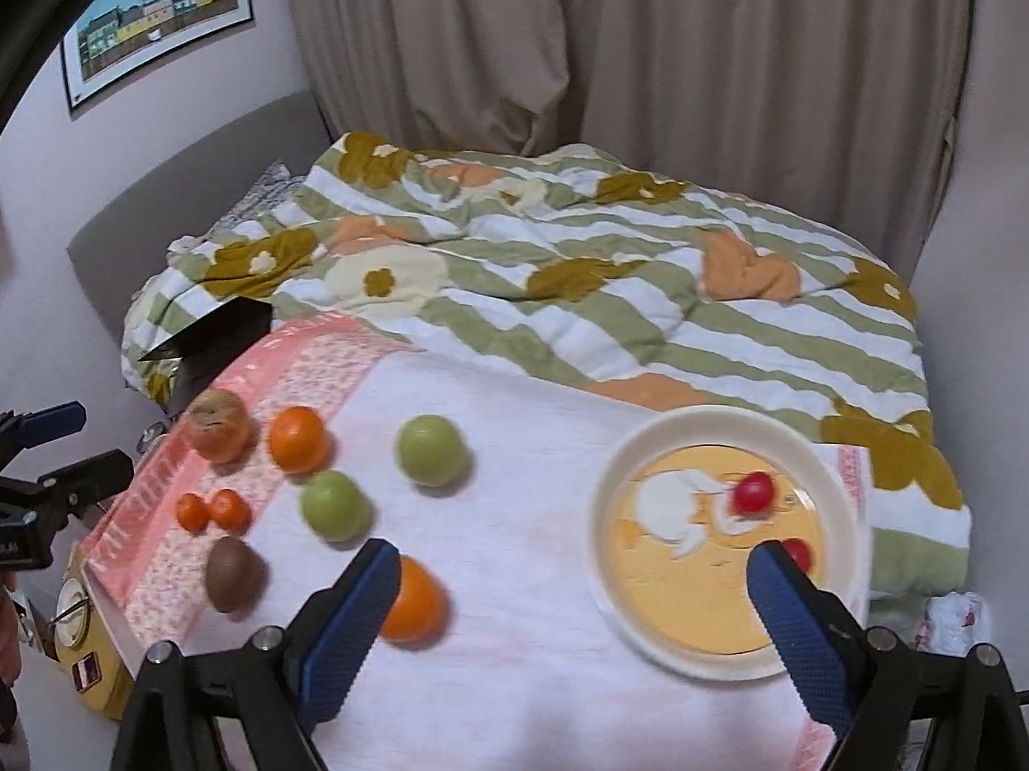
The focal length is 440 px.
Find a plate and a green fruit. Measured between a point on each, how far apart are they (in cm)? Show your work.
Plate: at (717, 426), depth ≈ 32.9 cm
Green fruit: at (431, 445), depth ≈ 29.7 cm
Difference in the image plane ≈ 21.2 cm
Depth difference = 32.9 − 29.7 = 3.2 cm
Distance = √(difference in the image plane² + depth difference²) = √(21.2² + 3.2²) = 21.4 cm
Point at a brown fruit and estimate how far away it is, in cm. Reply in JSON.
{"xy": [237, 571], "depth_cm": 24.4}
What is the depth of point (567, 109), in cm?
109.5
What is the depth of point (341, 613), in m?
0.075
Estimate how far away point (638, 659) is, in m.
0.248
